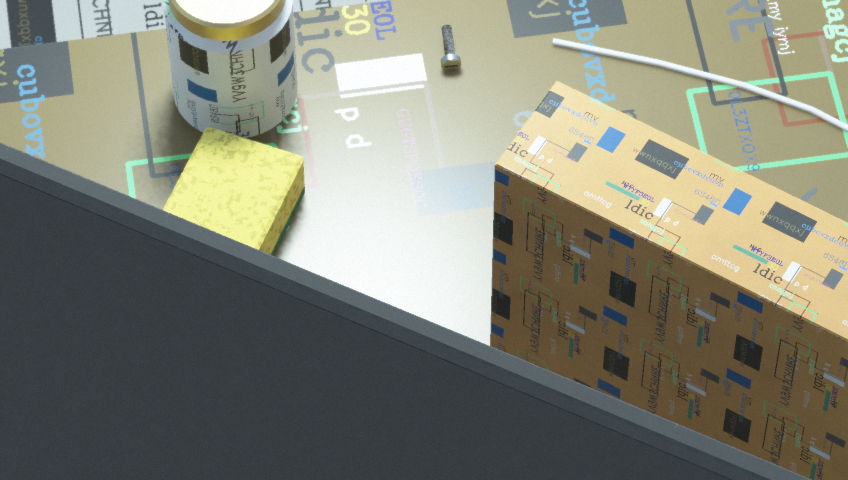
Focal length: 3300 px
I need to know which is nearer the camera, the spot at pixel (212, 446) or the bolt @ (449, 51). the spot at pixel (212, 446)
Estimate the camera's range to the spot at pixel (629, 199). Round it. approximately 5 ft
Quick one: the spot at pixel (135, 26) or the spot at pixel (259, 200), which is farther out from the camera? the spot at pixel (135, 26)
